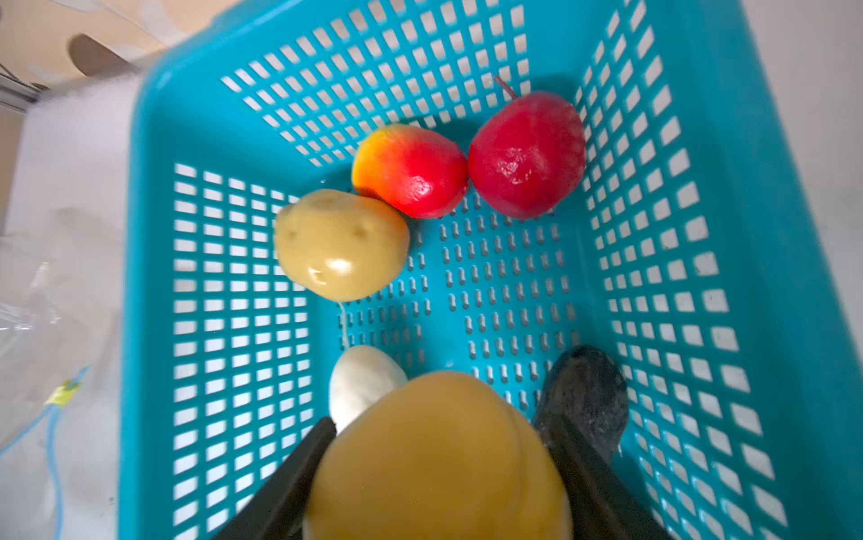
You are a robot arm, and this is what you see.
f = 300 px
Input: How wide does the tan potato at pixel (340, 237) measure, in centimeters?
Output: 8.8 centimeters.
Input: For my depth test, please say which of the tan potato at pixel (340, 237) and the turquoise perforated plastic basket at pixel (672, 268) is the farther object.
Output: The tan potato.
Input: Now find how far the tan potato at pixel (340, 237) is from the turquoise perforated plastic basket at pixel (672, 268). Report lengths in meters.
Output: 0.161 meters.
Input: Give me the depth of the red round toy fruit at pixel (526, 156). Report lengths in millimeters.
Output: 145 millimeters.
